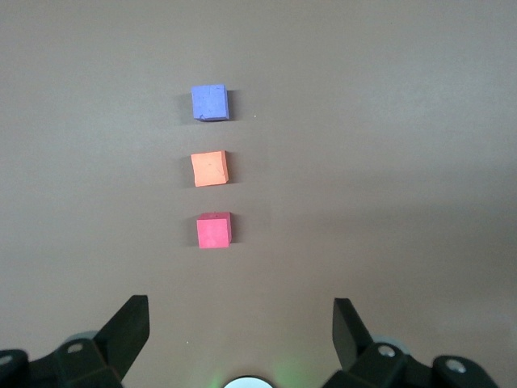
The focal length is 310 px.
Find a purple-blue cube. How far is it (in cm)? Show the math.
Position in the image: (210, 103)
Edges: (192, 104), (228, 101)
Apparent size = √((228 - 192)² + (104 - 101)²) = 36 px
Actual size ≈ 6.6 cm
Depth = focal length · actual size / apparent size = 310 · 6.6 / 36 = 56.8 cm
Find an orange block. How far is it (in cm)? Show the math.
Position in the image: (210, 169)
Edges: (193, 171), (227, 166)
Apparent size = √((227 - 193)² + (171 - 166)²) = 34 px
Actual size ≈ 6.4 cm
Depth = focal length · actual size / apparent size = 310 · 6.4 / 34 = 58.4 cm
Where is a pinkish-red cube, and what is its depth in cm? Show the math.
Position in the image: (213, 230)
Edges: (197, 231), (231, 229)
Apparent size = √((231 - 197)² + (231 - 229)²) = 34 px
Actual size ≈ 6.7 cm
Depth = focal length · actual size / apparent size = 310 · 6.7 / 34 = 61.1 cm
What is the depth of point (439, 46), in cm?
61.8
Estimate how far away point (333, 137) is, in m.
0.647
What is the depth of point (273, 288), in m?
0.701
